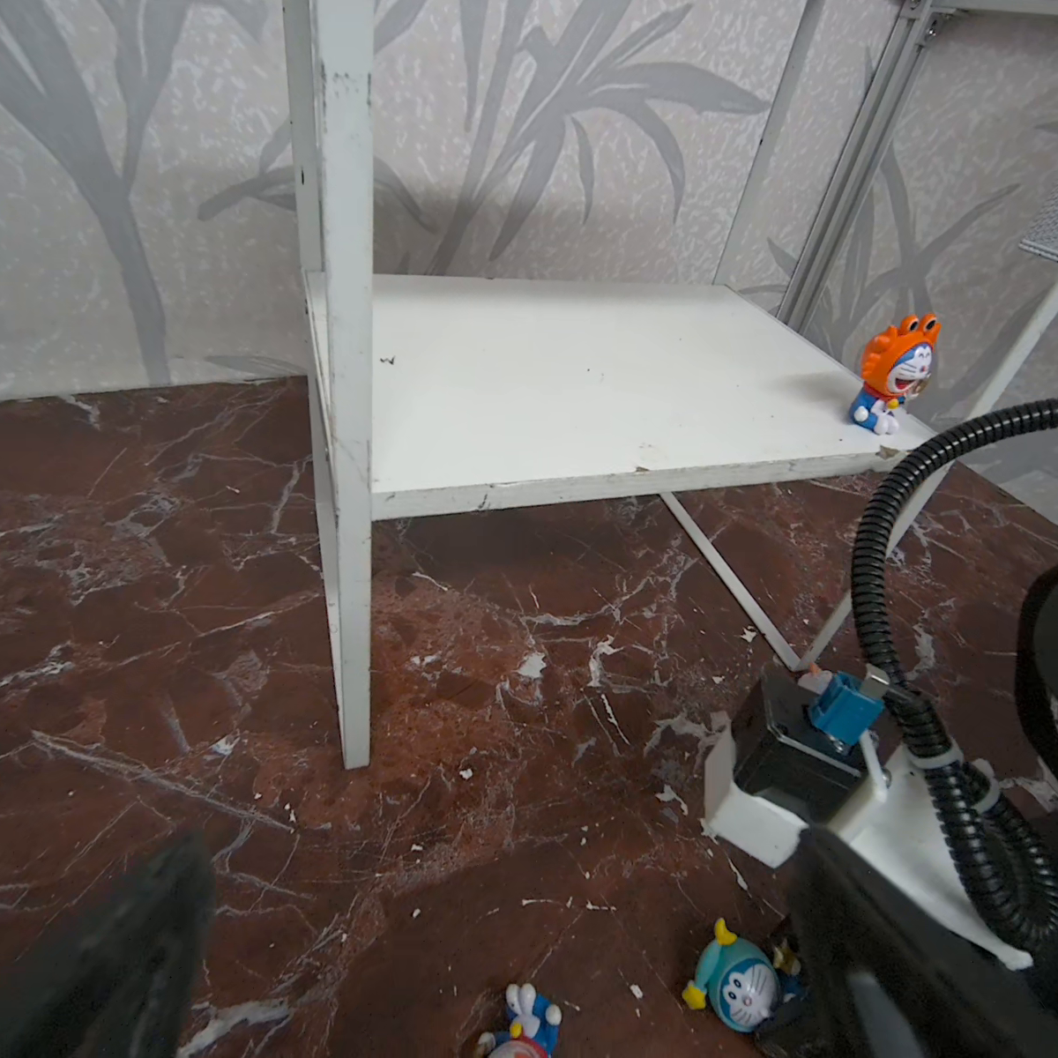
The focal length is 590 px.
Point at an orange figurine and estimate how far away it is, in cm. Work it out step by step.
Location: (896, 368)
Endpoints: (863, 359), (927, 381)
Size in the image = sqrt((927 - 863)**2 + (381 - 359)**2) = 68 px
Actual size ~ 3.1 cm
Distance from the camera = focal length * actual size / size in the image = 590 * 3.1 / 68 = 26.9 cm
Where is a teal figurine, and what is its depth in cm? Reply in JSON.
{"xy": [737, 986], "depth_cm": 23.4}
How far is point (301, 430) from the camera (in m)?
0.513
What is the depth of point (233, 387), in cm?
54.8
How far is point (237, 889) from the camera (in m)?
0.257
